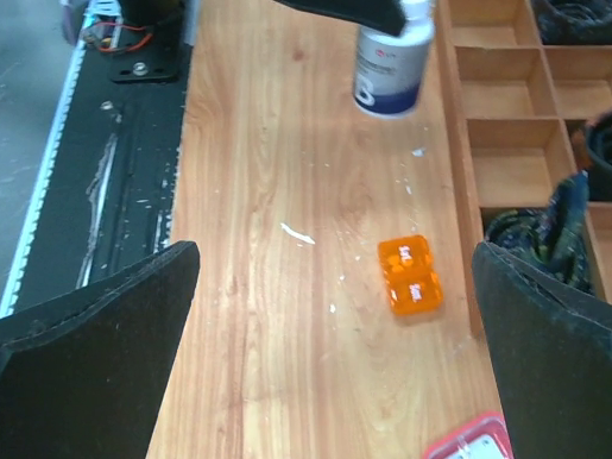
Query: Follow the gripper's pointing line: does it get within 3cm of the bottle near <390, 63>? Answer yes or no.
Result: no
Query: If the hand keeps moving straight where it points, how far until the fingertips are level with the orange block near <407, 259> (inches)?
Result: approx. 4.4in
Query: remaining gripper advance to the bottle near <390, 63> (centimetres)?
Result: approx. 18.2cm
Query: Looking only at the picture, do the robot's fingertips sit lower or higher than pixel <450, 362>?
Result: higher
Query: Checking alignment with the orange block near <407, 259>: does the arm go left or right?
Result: right
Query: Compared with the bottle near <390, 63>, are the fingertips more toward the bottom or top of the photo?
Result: bottom
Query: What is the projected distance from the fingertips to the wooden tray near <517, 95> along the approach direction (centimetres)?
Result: approx. 29.3cm
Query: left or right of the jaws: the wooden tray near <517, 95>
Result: right
